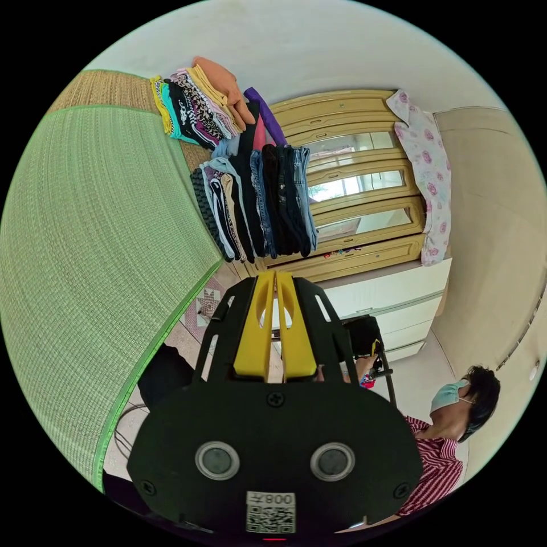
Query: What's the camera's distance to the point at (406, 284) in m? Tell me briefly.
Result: 1.39 m.
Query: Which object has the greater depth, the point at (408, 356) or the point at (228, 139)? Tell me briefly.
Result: The point at (408, 356), by depth.
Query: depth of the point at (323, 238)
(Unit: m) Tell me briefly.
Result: That's 1.35 m.
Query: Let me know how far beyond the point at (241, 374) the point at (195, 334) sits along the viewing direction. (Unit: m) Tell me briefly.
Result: Roughly 0.89 m farther from the camera.
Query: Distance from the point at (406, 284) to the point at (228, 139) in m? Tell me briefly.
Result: Looks like 1.97 m.
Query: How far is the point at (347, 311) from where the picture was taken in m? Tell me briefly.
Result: Roughly 1.72 m from the viewpoint.
